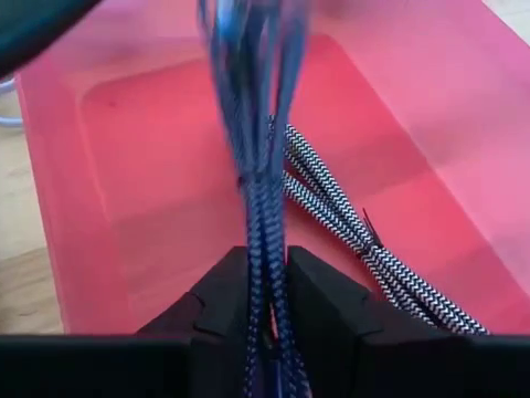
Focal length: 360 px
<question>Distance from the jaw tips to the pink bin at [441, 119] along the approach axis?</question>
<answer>12.6 cm.</answer>
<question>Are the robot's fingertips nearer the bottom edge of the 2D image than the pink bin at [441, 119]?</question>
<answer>Yes.</answer>
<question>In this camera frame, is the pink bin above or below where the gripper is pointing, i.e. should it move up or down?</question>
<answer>Up.</answer>
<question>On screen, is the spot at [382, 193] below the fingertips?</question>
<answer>No.</answer>
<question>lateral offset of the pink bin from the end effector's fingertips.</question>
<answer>11.5 cm right.</answer>
